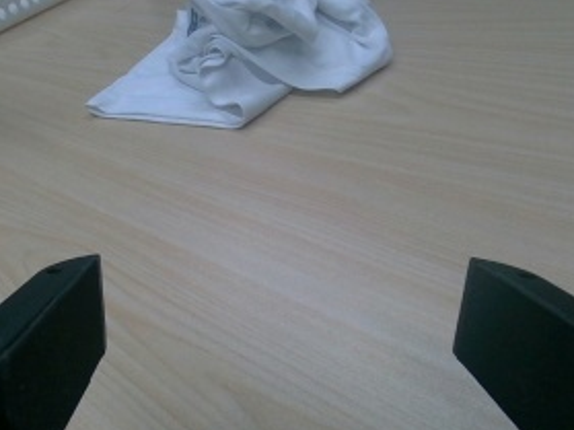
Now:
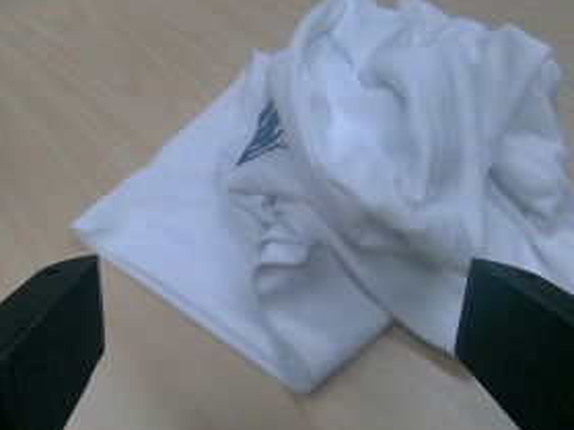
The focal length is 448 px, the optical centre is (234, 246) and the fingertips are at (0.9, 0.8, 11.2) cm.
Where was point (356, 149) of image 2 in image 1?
out of view
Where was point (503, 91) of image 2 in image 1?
out of view
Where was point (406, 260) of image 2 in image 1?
[282, 51]
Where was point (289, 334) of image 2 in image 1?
[226, 102]
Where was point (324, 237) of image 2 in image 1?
[234, 49]
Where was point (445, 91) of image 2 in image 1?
out of view
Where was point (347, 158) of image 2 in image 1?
out of view
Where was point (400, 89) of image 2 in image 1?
out of view
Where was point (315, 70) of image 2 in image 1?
out of view
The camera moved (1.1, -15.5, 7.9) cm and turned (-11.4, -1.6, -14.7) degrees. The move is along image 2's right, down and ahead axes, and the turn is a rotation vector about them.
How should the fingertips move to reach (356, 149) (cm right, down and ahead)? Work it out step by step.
Same point in image 1: out of view, so can't triangulate
Estimated depth ≈ 14.2 cm
Right of the camera = (x - centre x) * depth / focal length = (356 - 234) * 14.2 / 448 = 3.9 cm
Down from the camera = (y - centre y) * depth / focal length = (149 - 246) * 14.2 / 448 = -3.1 cm
From the fingertips = (right, down, depth) - fingertips = (3.9, -3.1, 14.2) - (0.9, 0.8, 11.2) = (3.0, -3.9, 3.0) cm
Would the fingertips close on that exact spot? no
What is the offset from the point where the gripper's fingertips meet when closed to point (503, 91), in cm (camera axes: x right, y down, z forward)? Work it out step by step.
Same point in image 1: out of view, so can't triangulate
Estimated depth ≈ 15.3 cm
Right of the camera = (x - centre x) * depth / focal length = (503 - 234) * 15.3 / 448 = 9.2 cm
Down from the camera = (y - centre y) * depth / focal length = (91 - 246) * 15.3 / 448 = -5.3 cm
From the fingertips = (right, down, depth) - fingertips = (9.2, -5.3, 15.3) - (0.9, 0.8, 11.2) = (8.3, -6.1, 4.1) cm
Would the fingertips close on that exact spot? no
